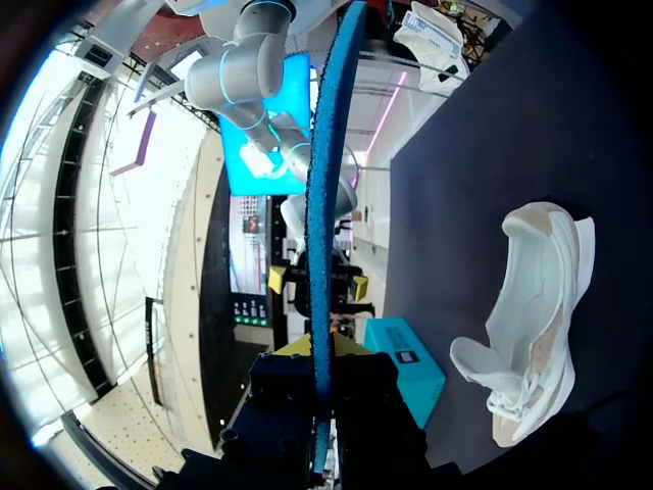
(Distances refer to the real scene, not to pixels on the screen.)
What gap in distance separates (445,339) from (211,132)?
6761mm

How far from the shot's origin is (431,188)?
0.533 metres

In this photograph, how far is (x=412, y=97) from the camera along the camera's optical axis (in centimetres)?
215.8

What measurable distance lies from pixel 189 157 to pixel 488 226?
20.147ft

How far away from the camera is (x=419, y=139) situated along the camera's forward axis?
1.881ft

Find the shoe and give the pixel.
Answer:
(531, 305)

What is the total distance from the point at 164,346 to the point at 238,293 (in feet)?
10.886

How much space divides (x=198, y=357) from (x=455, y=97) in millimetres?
6900

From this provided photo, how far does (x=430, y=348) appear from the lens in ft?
1.567

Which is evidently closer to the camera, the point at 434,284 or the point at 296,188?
the point at 434,284

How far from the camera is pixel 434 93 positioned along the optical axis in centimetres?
101.0

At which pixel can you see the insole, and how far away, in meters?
[327,183], 0.053 meters

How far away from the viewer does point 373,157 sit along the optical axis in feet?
15.383

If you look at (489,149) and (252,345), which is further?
(252,345)

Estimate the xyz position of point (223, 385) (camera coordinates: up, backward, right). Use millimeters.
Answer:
(-4762, -5920, -3542)

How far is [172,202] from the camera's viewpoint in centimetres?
445.9

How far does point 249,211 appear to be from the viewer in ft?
21.894

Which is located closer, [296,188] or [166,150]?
[296,188]

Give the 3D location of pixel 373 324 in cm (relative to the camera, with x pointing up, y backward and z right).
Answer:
(-24.6, -67.8, 16.5)
